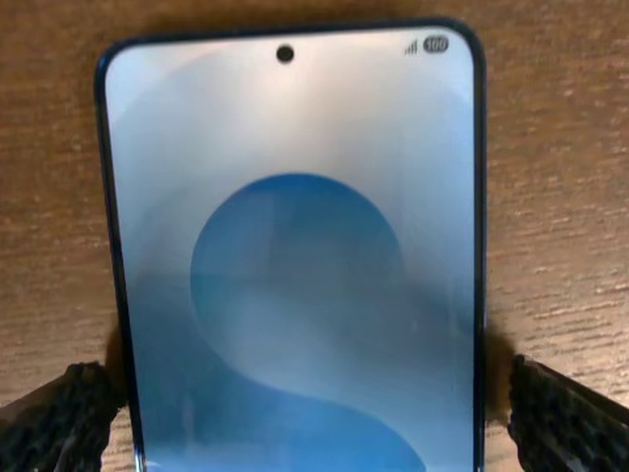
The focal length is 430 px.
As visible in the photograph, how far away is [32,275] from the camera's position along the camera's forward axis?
97 millimetres

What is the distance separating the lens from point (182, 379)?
0.294ft

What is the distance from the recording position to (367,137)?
0.272 ft

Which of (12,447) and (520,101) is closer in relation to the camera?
(12,447)

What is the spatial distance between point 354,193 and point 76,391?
67mm

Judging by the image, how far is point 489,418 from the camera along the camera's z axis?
0.10m

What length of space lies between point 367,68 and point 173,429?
0.278 feet

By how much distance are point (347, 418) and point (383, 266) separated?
3.4 centimetres

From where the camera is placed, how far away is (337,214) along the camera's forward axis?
0.08 meters

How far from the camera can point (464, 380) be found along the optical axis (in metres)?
0.09

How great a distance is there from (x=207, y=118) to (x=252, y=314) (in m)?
0.04

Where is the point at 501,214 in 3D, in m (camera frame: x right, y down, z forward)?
(0.042, -0.005, 0.094)

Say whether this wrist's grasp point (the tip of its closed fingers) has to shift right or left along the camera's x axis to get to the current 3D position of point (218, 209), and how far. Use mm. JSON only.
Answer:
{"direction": "left", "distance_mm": 18}

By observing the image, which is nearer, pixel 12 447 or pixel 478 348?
pixel 12 447

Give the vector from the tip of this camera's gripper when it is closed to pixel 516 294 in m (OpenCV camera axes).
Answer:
(0.047, -0.021, 0.001)

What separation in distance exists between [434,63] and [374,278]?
0.143 ft

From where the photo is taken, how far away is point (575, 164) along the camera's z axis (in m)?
0.09

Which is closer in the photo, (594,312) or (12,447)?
(12,447)

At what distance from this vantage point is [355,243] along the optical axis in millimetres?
85

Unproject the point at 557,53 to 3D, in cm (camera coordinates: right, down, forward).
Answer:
(5.2, -3.9, 9.0)

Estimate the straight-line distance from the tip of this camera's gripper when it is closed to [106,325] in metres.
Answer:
0.05

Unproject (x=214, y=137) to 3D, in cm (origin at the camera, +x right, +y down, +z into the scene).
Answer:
(-2.0, -1.9, 8.3)

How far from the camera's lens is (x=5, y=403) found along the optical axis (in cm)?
10.1
